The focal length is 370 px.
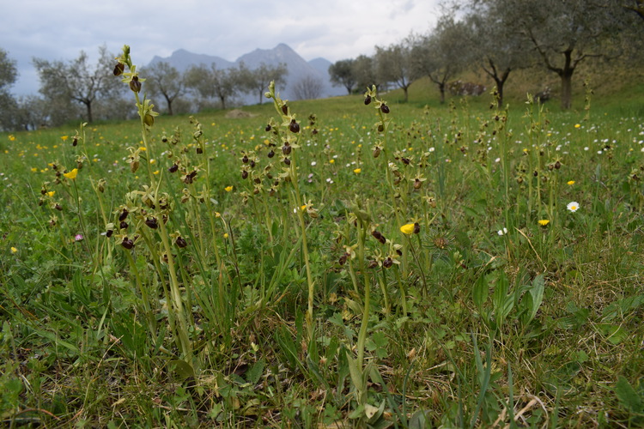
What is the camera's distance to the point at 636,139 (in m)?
5.41

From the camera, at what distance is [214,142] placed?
351 inches

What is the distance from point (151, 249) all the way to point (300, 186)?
106 inches

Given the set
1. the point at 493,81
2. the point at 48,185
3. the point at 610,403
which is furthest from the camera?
the point at 493,81

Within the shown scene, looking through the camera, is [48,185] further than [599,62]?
No

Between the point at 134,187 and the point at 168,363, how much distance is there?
358cm

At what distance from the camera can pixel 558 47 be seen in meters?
16.4

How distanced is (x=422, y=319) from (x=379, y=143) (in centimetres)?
97

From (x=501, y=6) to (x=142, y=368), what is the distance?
20.9m

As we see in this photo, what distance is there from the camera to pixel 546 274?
2256 mm

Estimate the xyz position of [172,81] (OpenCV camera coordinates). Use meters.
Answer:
(-20.96, -18.56, 51.25)

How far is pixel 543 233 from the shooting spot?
2885 millimetres

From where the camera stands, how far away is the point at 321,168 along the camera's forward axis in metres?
4.31

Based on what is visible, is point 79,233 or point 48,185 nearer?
point 79,233

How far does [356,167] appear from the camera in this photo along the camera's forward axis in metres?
5.09

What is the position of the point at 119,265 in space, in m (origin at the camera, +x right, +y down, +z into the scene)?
(-1.48, 0.37, 2.69)

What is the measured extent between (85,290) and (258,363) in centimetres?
116

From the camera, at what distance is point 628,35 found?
12672 millimetres

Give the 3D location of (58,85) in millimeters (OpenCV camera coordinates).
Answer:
(-28844, -14163, 40156)

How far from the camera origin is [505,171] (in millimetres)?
2924

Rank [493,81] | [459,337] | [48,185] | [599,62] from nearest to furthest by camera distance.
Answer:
[459,337], [48,185], [599,62], [493,81]

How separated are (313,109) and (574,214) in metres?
30.1

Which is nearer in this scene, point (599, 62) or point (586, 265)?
point (586, 265)
